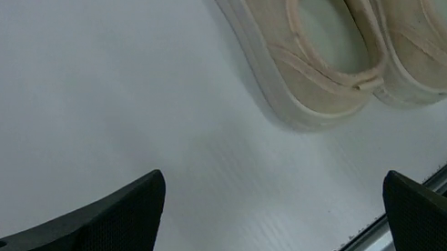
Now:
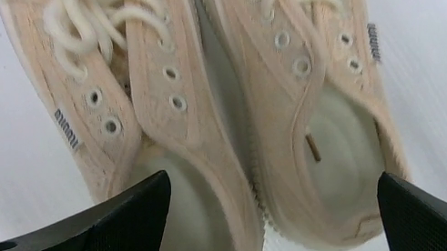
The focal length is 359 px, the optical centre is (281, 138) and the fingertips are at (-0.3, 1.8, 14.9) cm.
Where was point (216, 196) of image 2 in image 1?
[364, 12]
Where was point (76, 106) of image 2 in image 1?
out of view
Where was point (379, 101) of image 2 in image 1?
out of view
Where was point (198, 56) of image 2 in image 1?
out of view
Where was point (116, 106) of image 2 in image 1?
out of view
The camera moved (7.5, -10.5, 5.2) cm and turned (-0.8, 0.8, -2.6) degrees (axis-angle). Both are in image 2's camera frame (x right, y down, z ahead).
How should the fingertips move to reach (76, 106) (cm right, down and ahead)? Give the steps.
Match in image 1: out of view, so can't triangulate
Estimated depth ≈ 15.1 cm
Right of the camera = (x - centre x) · depth / focal length = (76 - 281) · 15.1 / 359 = -8.6 cm
Down from the camera = (y - centre y) · depth / focal length = (106 - 138) · 15.1 / 359 = -1.3 cm
Offset = (right, down, depth) - fingertips = (-8.6, -1.3, 15.1) - (-0.3, 1.8, 14.9) = (-8.3, -3.1, 0.2) cm
If I closed now, would that point be between the fingertips? no
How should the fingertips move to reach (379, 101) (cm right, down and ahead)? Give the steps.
Match in image 1: out of view, so can't triangulate
Estimated depth ≈ 17.4 cm
Right of the camera = (x - centre x) · depth / focal length = (379 - 281) · 17.4 / 359 = 4.7 cm
Down from the camera = (y - centre y) · depth / focal length = (101 - 138) · 17.4 / 359 = -1.8 cm
Offset = (right, down, depth) - fingertips = (4.7, -1.8, 17.4) - (-0.3, 1.8, 14.9) = (5.0, -3.6, 2.5) cm
If I closed now, would that point be between the fingertips? no
